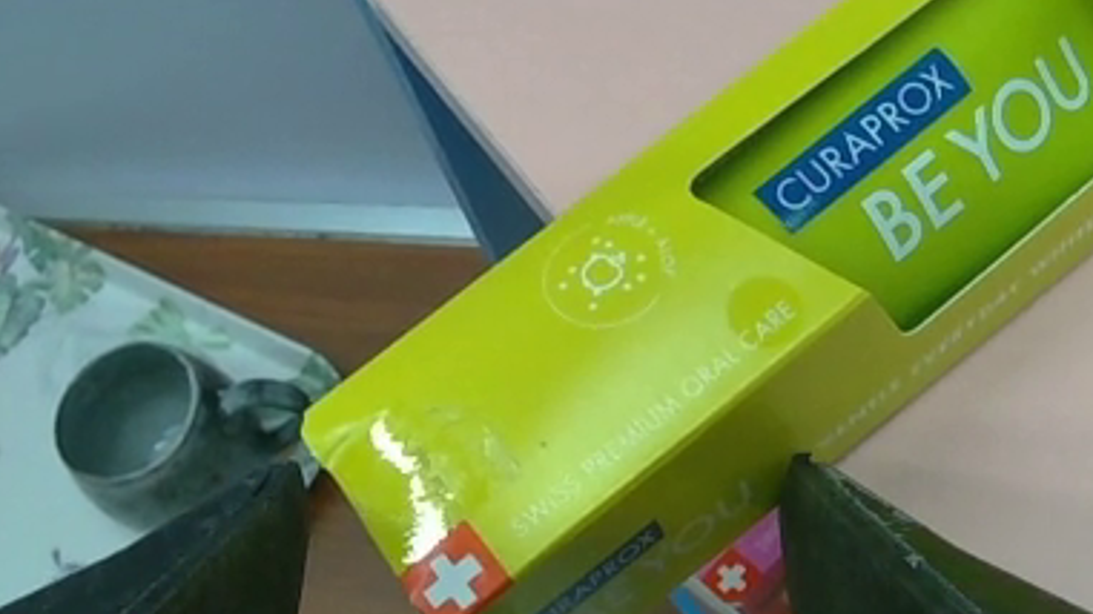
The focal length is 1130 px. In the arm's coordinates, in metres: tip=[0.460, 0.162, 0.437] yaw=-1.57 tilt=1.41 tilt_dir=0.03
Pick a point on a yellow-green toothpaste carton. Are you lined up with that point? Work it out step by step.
Yellow-green toothpaste carton: at (873, 213)
Going straight down, the gripper lands at: (540, 483)
Gap right in the picture ≈ 0.047 m
Gap up in the picture ≈ 0.027 m
Picture right, in the arm's axes = (cos(yaw), sin(yaw)) = (cos(-1.57), sin(-1.57)) = (0.001, -1.000)
Picture up, in the arm's axes = (-sin(yaw), cos(yaw)) = (1.000, 0.001)
Move = gap right × picture right + gap up × picture up = 0.047 × (0.001, -1.000) + 0.027 × (1.000, 0.001) = (0.027, -0.047) m
Goal = tip + move = (0.460, 0.162) + (0.027, -0.047) = (0.487, 0.115) m
Length of the move = √(0.027² + (-0.047)²) = 0.054 m
Lined up (within 0.02 m)? 0.054 ≥ 0.02, so no
